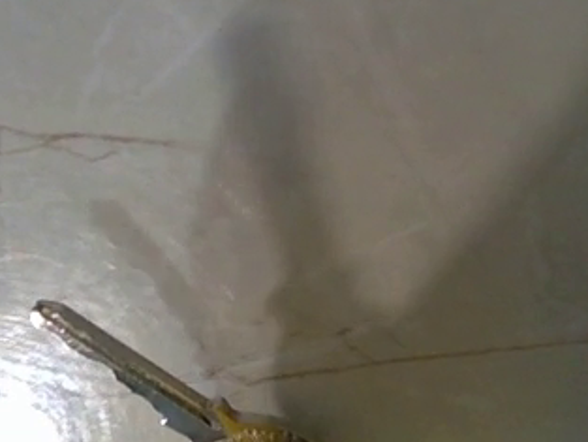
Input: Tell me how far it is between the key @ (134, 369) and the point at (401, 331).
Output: approximately 35 mm
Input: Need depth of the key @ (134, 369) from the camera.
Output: approximately 89 mm
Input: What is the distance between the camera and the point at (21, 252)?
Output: approximately 82 mm
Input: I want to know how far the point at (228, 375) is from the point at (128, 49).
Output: approximately 39 mm
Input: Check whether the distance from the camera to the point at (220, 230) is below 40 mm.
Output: no
